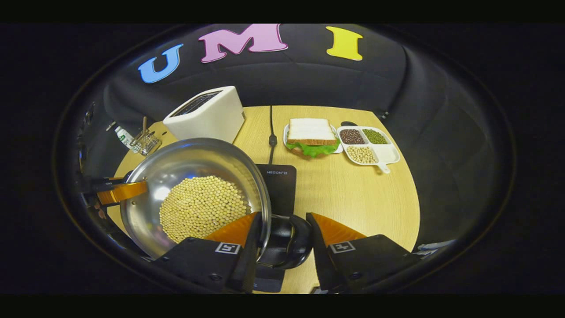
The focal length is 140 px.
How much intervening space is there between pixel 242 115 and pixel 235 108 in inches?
1.70

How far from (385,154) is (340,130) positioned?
0.14m

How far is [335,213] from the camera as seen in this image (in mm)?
197

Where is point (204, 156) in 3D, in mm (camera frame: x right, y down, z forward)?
(-124, -24, 185)

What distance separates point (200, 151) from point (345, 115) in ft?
1.37

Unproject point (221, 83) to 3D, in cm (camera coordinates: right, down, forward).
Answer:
(-28.5, -45.4, 42.7)

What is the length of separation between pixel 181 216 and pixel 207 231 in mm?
61

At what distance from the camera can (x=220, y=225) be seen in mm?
158

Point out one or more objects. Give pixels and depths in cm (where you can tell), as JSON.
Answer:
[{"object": "pot", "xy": [194, 194], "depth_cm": 18.4}, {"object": "cooktop", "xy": [277, 185]}]

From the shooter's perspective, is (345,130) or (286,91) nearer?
(345,130)

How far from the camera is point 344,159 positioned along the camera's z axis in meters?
0.26

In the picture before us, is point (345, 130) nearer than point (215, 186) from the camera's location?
No

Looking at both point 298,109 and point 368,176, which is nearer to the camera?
point 368,176

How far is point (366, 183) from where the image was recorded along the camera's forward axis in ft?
0.74

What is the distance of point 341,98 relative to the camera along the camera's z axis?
1.610 feet

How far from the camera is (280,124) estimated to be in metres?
0.33

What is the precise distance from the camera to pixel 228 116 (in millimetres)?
262

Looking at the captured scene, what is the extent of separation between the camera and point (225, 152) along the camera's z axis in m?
0.17
